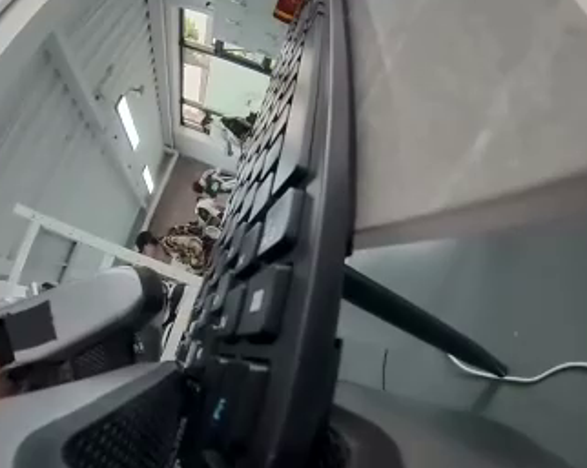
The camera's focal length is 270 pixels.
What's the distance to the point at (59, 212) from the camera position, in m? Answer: 2.56 meters
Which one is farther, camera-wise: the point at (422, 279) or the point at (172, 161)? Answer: the point at (172, 161)
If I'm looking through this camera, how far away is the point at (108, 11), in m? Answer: 2.02 meters
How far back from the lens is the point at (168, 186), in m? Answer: 4.65 meters
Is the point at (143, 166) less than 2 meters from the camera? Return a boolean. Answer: false
